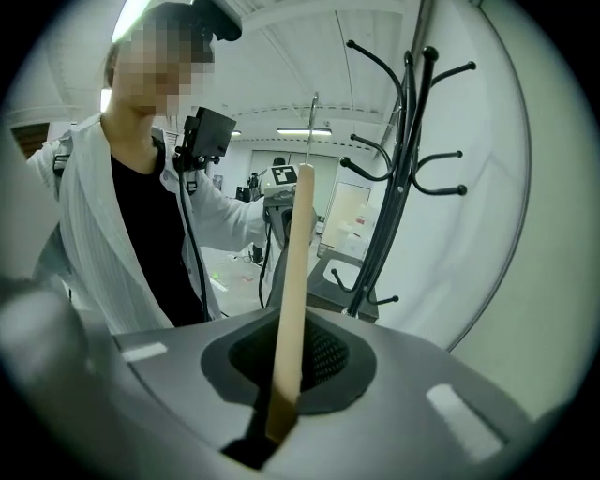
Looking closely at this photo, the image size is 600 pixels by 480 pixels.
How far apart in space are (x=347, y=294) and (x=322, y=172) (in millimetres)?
3993

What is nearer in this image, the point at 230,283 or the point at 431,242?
the point at 431,242

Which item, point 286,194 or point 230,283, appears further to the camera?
point 230,283

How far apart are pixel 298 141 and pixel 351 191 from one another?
2277mm

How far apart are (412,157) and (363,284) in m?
0.31

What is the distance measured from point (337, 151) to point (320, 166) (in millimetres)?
677

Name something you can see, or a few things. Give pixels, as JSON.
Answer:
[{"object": "tan bar", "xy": [292, 309]}]

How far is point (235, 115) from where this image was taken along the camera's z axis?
2.60m

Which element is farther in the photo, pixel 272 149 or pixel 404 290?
pixel 272 149

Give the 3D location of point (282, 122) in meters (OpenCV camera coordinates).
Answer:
(-0.402, -2.762, 2.811)

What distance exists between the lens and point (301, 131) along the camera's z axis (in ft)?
8.16

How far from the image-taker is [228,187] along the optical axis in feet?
15.54

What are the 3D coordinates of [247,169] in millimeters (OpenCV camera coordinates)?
(-1776, -2378, 4441)

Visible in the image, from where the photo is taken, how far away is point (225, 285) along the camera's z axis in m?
1.69

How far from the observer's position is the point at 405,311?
0.50 metres

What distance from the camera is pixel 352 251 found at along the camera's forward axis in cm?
180.0

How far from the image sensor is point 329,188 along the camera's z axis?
13.280ft

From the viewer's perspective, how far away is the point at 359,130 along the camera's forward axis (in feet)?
8.28
